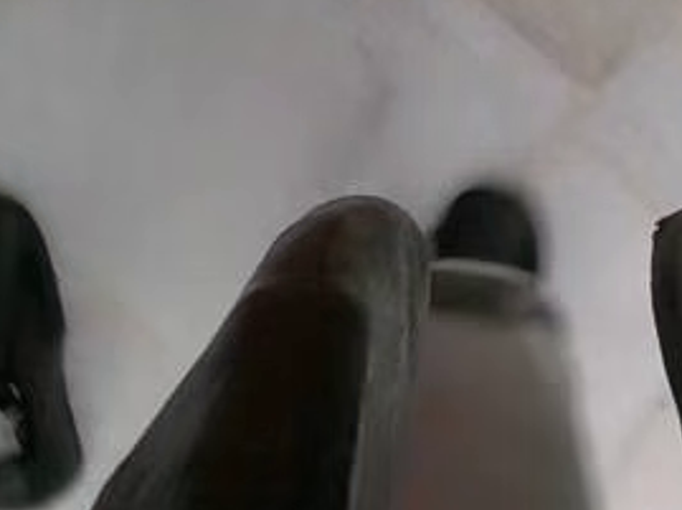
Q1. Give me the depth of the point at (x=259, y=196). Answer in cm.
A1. Roughly 63.4 centimetres.

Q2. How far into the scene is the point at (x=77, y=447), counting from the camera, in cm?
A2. Roughly 66.2 centimetres.

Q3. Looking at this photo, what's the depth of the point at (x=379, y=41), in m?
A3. Roughly 0.613 metres from the viewpoint.

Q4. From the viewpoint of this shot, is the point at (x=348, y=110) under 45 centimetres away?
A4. No.

